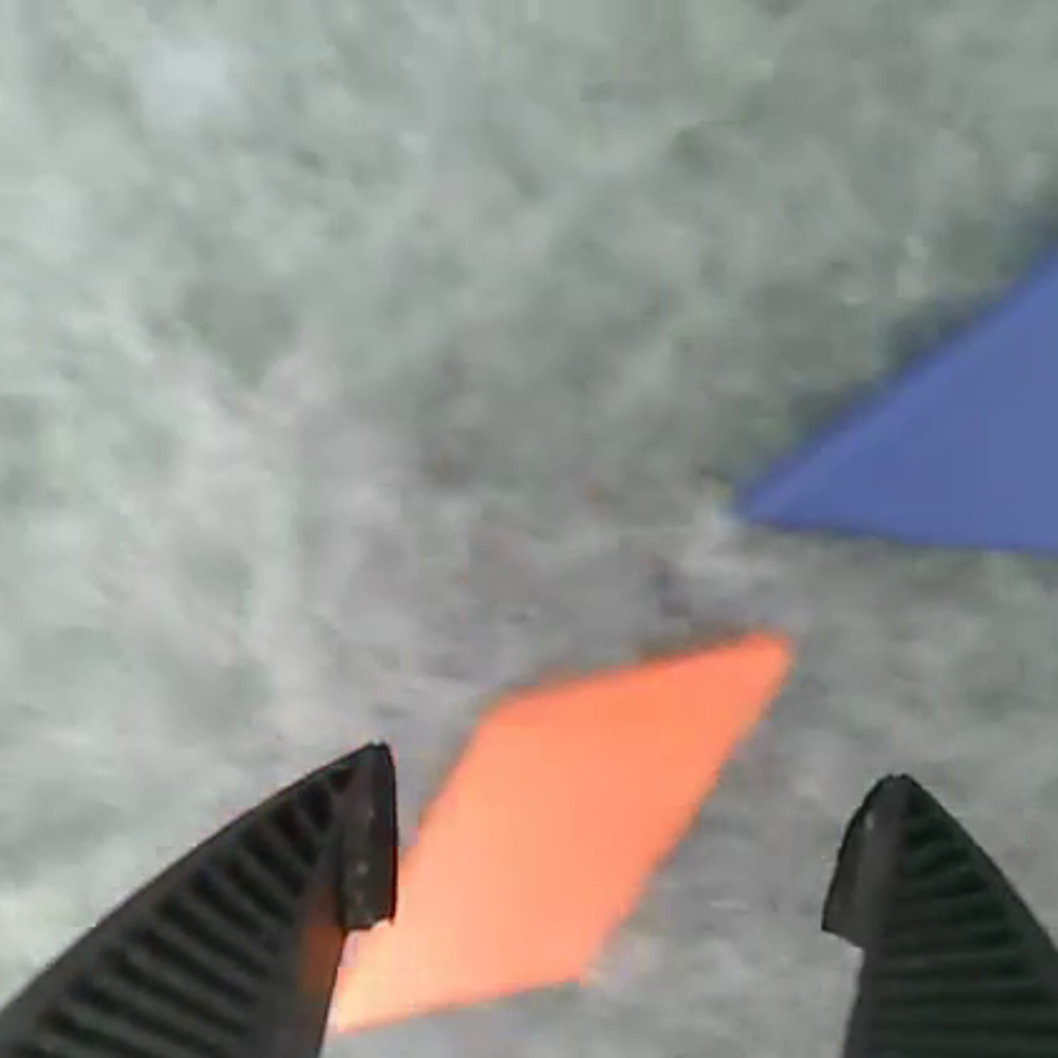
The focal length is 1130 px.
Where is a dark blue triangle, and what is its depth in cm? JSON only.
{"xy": [1039, 416], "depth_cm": 12.5}
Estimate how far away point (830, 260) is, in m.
0.13
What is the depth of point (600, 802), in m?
0.14
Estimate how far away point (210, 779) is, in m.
0.15
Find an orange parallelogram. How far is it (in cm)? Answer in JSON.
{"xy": [573, 819], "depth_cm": 14.3}
